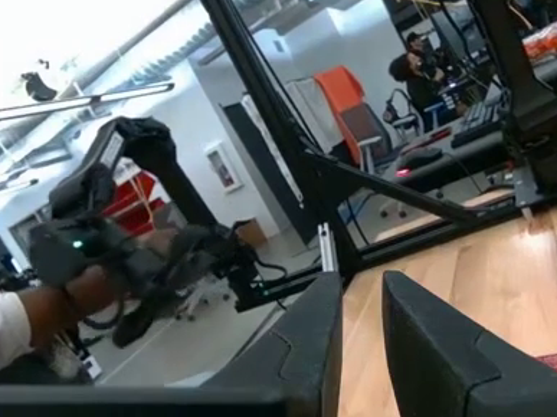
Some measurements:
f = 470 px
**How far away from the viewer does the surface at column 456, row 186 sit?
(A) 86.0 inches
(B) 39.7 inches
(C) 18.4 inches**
(B)

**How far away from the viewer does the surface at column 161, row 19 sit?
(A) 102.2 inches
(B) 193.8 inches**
(B)

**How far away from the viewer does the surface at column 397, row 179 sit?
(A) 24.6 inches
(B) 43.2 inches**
(B)

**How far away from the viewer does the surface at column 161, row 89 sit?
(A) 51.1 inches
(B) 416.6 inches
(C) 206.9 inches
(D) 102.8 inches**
(C)

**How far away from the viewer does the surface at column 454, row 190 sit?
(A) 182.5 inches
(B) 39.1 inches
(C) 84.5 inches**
(B)

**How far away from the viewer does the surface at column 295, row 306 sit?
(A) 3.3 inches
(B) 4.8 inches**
(A)

